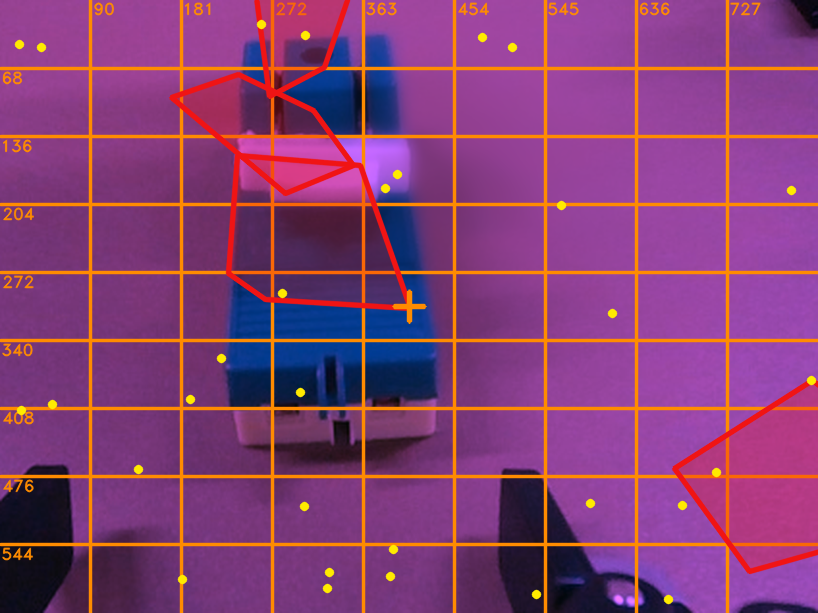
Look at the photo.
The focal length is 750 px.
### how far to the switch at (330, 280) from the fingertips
52 mm.

